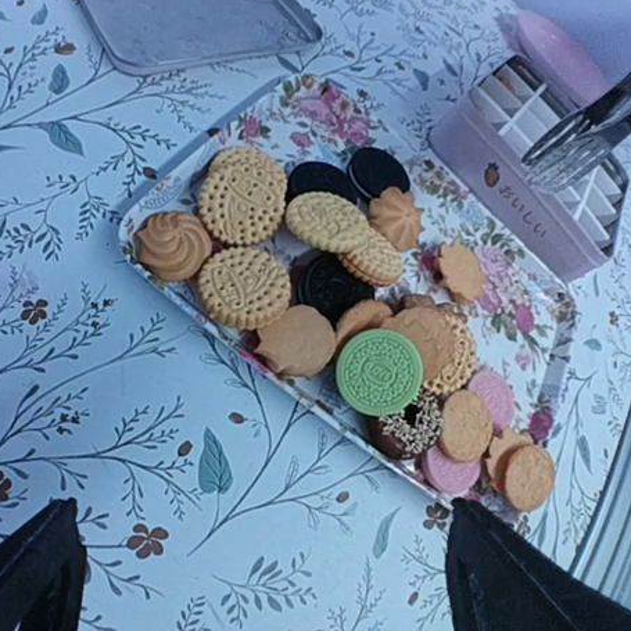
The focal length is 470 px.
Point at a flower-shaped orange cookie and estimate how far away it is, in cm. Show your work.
Position in the image: (395, 215)
Edges: (379, 198), (417, 234)
Size in the image = √((417 − 379)² + (234 − 198)²) = 52 px
Actual size ≈ 3.4 cm
Depth = focal length × actual size ÷ size in the image = 470 × 3.4 ÷ 52 = 30.7 cm
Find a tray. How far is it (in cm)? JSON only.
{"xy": [305, 118], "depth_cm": 32.7}
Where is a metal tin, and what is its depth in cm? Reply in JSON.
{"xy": [158, 17], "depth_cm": 33.0}
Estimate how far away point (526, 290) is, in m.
0.333
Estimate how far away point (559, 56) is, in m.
0.557
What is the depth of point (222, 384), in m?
0.239
